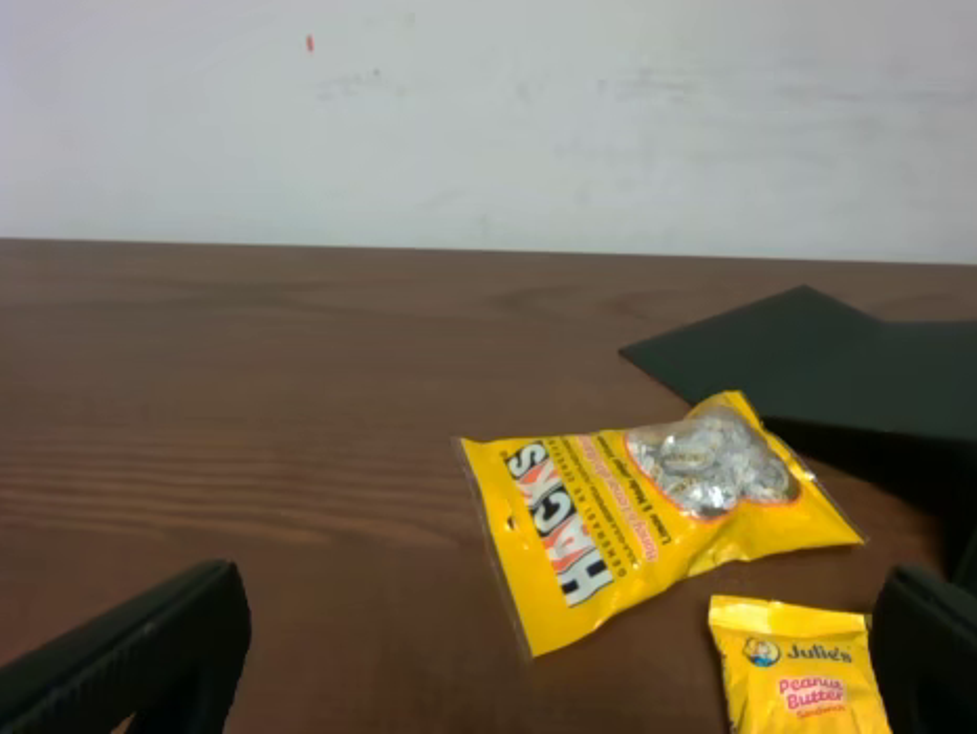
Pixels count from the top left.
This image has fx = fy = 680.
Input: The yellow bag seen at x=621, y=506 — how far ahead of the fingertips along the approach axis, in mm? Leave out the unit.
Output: 170
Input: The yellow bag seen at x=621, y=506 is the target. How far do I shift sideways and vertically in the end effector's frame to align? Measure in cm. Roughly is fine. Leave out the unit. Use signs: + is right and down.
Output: (3, 12)
